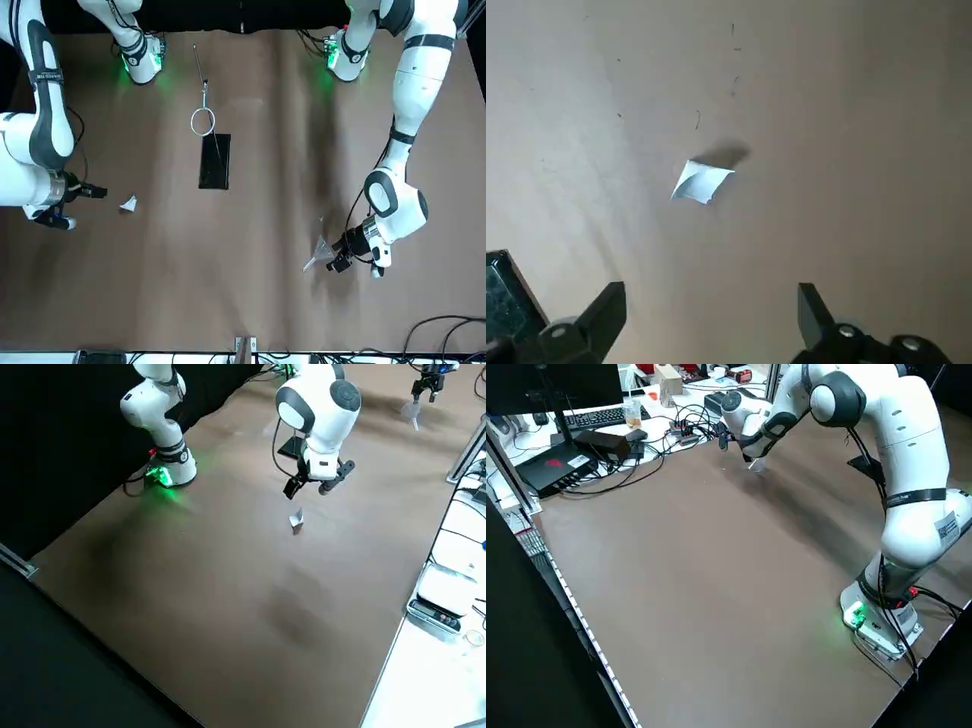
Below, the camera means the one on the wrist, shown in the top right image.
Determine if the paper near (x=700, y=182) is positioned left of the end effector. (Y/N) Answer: Y
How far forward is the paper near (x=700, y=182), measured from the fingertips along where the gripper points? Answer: 19.3cm
